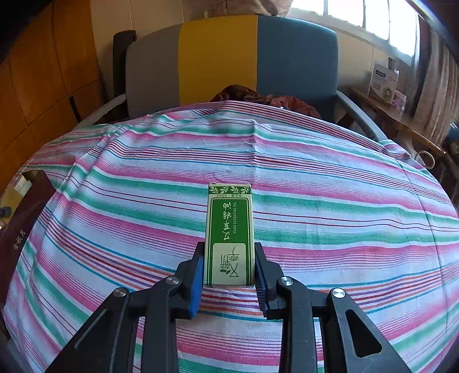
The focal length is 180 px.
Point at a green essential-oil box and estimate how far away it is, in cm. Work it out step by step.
Position in the image: (229, 235)
Edge pixels: (205, 235), (253, 236)
Span in pixels = sqrt((253 - 205)**2 + (236 - 235)**2) = 48 px
Physical span ~ 3.0 cm
Depth = focal length * physical span / span in pixels = 180 * 3.0 / 48 = 11.2 cm
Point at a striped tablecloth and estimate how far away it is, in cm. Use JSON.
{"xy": [315, 184], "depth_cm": 20.5}
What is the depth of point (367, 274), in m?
0.123
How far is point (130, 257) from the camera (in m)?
0.148
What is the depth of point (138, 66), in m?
0.656
